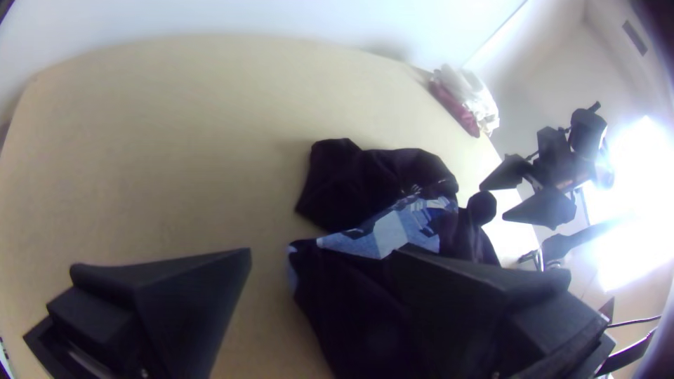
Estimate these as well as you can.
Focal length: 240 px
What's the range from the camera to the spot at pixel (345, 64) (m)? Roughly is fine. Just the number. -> 0.46
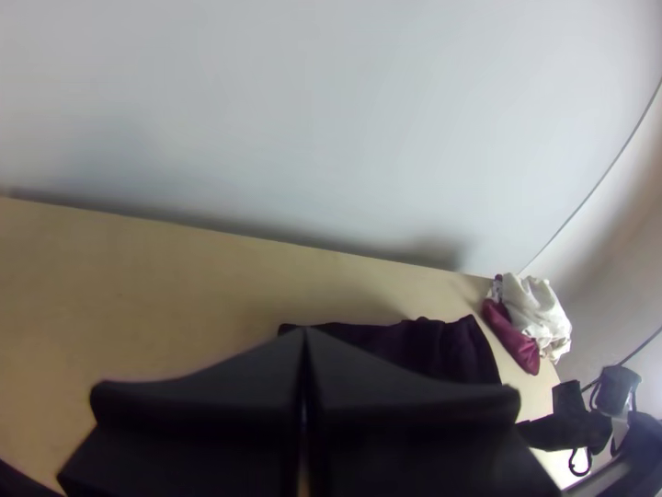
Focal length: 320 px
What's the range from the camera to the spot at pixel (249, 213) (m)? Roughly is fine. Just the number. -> 0.60
